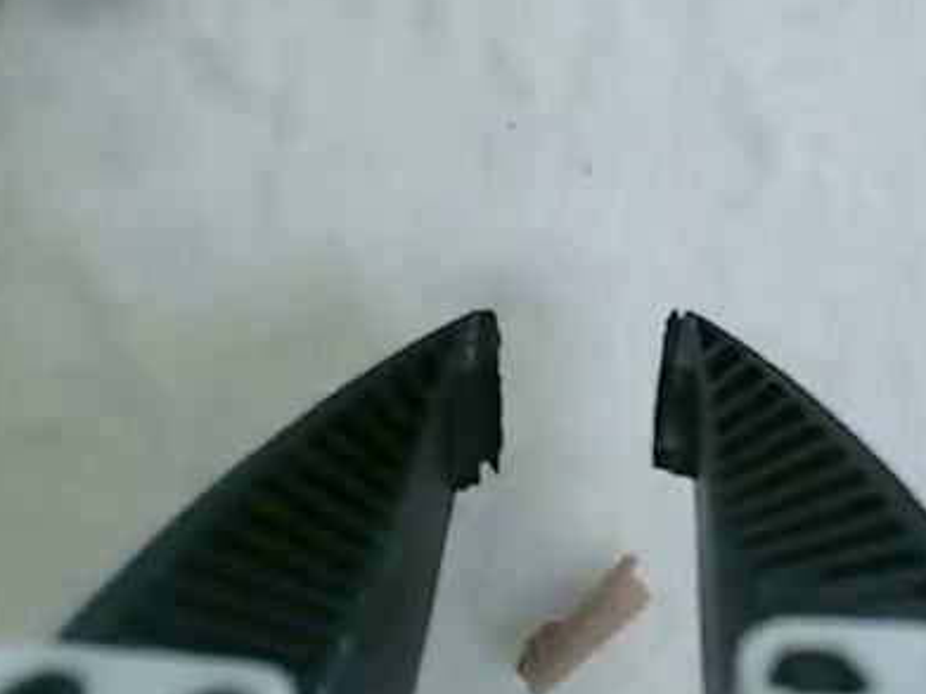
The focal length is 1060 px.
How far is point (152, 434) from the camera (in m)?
0.148
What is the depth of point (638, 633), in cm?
14.7
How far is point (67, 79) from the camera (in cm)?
15.9
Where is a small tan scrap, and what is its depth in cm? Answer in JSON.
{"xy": [583, 628], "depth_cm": 14.3}
